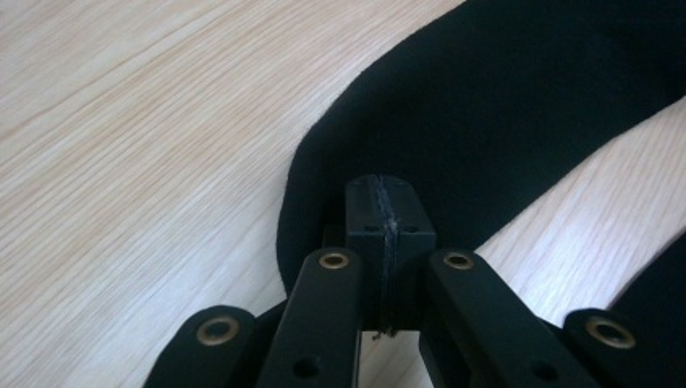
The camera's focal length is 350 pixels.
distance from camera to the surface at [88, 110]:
13.5 cm
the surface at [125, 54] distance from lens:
14.5 cm
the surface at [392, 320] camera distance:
7.9 cm
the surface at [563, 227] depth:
11.3 cm
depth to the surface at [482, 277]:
6.8 cm
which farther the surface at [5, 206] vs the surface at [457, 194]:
The surface at [5, 206]
